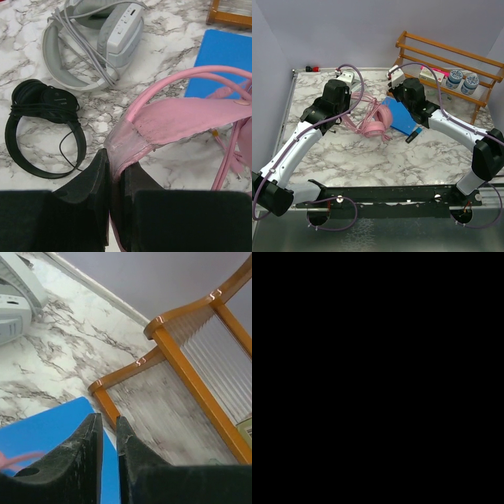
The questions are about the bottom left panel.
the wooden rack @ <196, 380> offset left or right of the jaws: right: 9.4 cm
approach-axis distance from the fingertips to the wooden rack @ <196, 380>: 11.2 cm
